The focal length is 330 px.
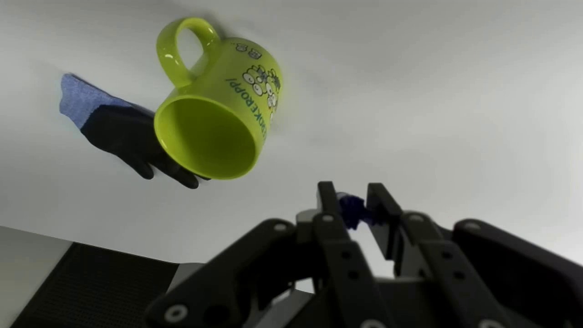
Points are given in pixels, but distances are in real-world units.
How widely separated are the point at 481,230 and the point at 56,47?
1.377 feet

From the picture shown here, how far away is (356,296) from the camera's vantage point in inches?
3.14

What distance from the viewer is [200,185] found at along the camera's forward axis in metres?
0.485

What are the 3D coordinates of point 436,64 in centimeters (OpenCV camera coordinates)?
(12.6, -8.9, 29.3)

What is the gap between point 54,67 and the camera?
37.2cm

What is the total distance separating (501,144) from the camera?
0.342 m

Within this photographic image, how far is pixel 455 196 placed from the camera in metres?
0.409

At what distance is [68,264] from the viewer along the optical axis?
3.613 feet

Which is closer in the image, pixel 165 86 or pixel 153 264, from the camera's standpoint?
pixel 165 86

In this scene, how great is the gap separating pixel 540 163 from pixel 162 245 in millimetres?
612

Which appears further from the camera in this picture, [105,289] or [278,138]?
[105,289]

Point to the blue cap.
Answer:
(352, 210)

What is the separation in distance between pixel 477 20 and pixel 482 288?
0.250 metres

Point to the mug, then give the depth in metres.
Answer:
(237, 100), 0.249 metres

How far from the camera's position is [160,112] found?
25.5 cm

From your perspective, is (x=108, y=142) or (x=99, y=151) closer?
(x=108, y=142)

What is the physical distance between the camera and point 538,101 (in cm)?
30.2

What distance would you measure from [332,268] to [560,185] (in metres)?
0.397

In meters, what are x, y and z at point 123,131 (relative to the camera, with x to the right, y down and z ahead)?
(-0.204, -0.041, 0.402)
